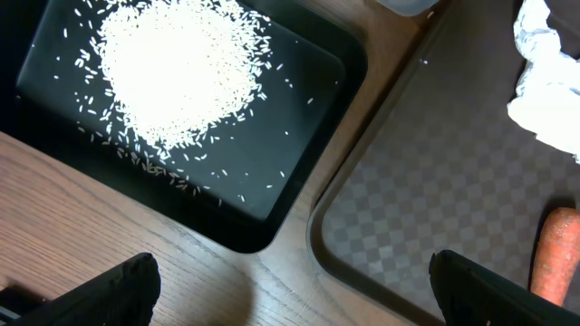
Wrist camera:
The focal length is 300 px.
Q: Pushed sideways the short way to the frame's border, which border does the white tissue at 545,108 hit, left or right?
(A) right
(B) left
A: A
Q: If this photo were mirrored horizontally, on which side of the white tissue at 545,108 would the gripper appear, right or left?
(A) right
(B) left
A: A
